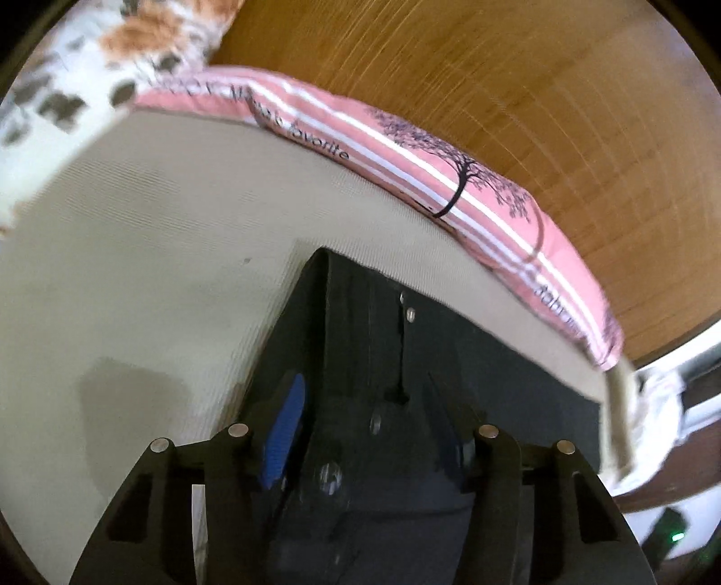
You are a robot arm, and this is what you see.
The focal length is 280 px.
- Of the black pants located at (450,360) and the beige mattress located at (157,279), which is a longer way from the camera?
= black pants
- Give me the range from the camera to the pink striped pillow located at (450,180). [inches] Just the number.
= 10.9
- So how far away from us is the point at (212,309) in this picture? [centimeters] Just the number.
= 17.3
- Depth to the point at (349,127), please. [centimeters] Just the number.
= 24.6
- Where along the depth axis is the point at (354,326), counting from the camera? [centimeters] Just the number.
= 19.7
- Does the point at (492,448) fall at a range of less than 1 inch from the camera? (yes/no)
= no
